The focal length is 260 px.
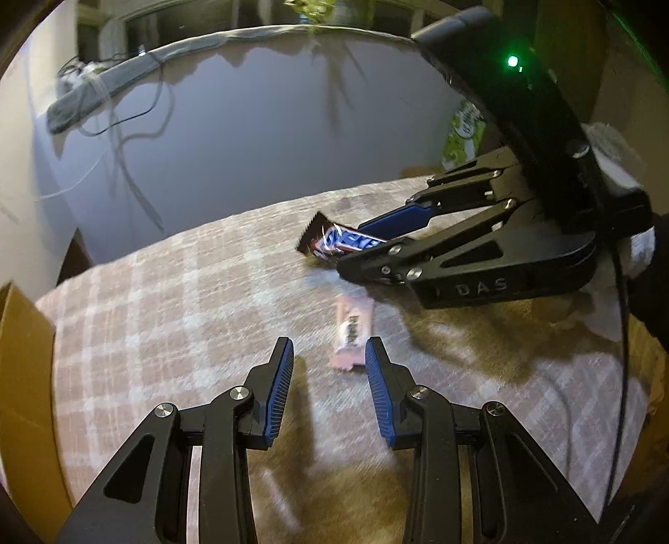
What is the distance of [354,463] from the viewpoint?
4.00 inches

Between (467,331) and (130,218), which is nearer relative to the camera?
(467,331)

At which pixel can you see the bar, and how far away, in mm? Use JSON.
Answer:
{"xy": [334, 242], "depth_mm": 167}

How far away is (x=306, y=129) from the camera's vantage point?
21.42 inches

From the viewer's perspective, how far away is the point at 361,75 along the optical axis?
481 millimetres

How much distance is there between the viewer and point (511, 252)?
7.2cm

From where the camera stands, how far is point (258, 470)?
0.315 ft

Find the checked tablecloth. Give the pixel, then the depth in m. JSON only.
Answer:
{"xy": [188, 314], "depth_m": 0.148}

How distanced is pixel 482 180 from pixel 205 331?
7.44 inches

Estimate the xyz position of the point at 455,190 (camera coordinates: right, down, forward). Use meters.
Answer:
(0.080, -0.056, 0.143)

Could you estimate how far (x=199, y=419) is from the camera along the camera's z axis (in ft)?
0.214

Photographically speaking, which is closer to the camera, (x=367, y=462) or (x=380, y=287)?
(x=367, y=462)

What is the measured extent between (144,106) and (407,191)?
52.7cm

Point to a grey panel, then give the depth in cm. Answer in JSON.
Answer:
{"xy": [250, 146], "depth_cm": 51.8}

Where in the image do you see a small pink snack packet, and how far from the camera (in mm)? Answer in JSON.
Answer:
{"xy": [351, 330], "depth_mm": 146}

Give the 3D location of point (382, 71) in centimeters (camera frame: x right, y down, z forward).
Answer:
(13.3, -51.9, 48.5)

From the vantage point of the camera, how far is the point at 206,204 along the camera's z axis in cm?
57.0

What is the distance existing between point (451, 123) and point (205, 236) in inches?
33.02

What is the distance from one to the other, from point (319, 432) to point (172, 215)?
0.624 metres

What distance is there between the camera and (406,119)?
2.028ft

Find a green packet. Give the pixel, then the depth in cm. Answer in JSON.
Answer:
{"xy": [462, 138], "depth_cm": 65.3}

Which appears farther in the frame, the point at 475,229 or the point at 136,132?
the point at 136,132
